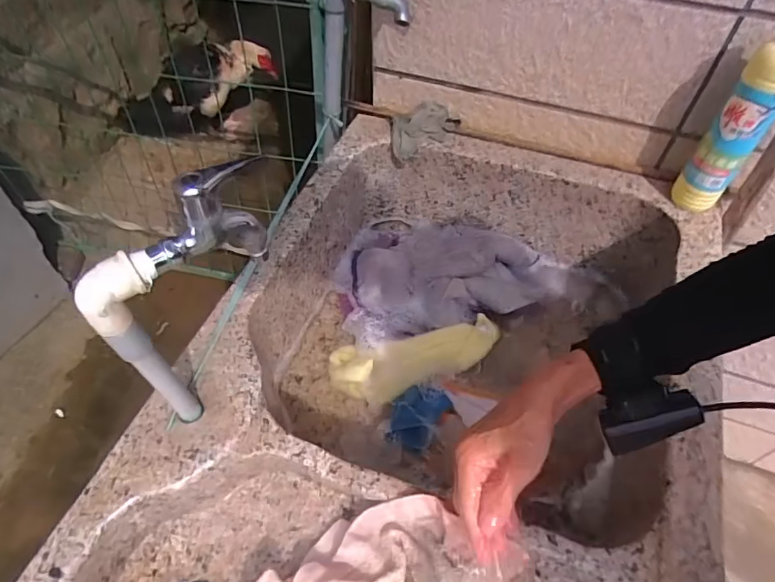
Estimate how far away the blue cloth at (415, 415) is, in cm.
66.7
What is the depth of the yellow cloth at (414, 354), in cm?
72.9
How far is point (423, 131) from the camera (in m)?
0.749
